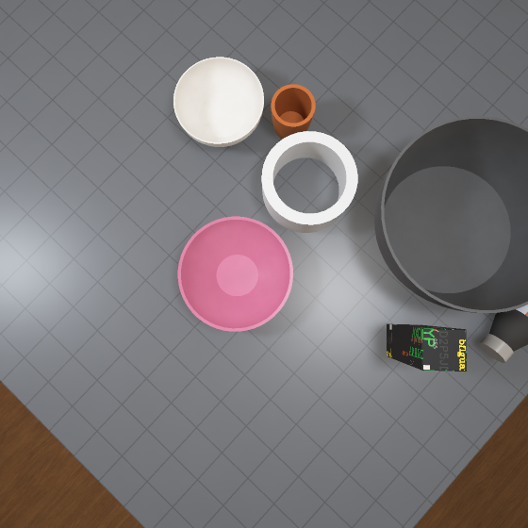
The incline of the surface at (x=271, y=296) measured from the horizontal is 39 degrees.
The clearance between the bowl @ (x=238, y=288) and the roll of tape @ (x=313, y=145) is 1.4 centimetres.
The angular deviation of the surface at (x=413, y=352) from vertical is 0 degrees.
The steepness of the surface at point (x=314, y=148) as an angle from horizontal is 90 degrees.
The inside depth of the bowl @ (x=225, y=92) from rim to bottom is 3.6 centimetres.
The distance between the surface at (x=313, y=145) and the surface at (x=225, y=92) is 12.8 centimetres.
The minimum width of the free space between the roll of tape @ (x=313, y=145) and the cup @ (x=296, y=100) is 0.5 centimetres.
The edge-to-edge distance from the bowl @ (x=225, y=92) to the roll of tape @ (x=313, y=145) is 3.2 centimetres.
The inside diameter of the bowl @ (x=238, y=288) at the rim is 11.5 centimetres.
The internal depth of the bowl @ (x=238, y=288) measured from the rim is 2.8 centimetres.
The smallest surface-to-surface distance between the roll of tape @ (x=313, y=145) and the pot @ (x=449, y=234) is 2.2 centimetres.
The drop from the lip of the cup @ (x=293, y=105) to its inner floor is 4.8 centimetres.
